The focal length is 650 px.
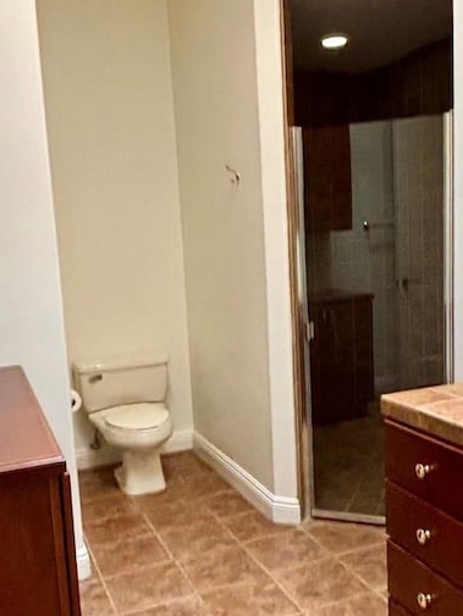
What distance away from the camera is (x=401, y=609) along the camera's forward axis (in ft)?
5.32

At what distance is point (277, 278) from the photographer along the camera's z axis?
2.82m

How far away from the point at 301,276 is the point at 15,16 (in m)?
1.45

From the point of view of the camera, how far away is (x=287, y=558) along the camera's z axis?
260 cm

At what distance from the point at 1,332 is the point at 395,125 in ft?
6.75

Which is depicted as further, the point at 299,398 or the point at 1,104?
the point at 299,398

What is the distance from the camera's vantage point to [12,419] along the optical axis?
1.66 m

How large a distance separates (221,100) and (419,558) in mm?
2291

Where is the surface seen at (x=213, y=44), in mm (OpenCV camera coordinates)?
(-82, -1243, 3152)

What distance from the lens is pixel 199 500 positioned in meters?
3.24

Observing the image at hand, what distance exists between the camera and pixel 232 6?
9.53 ft

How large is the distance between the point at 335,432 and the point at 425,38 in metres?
2.34

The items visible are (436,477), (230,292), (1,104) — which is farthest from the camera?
(230,292)

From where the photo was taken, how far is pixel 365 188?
11.1ft

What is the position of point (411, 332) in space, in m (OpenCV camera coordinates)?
(0.90, 0.12, 3.21)

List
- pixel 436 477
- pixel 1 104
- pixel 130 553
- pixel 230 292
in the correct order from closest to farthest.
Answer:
pixel 436 477
pixel 1 104
pixel 130 553
pixel 230 292

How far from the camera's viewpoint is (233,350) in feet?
10.7

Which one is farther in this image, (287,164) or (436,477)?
(287,164)

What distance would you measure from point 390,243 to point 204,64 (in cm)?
128

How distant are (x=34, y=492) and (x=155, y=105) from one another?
282 centimetres

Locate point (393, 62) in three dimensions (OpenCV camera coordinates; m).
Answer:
(1.06, -1.59, 4.28)

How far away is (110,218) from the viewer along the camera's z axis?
3670 mm

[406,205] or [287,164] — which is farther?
[406,205]
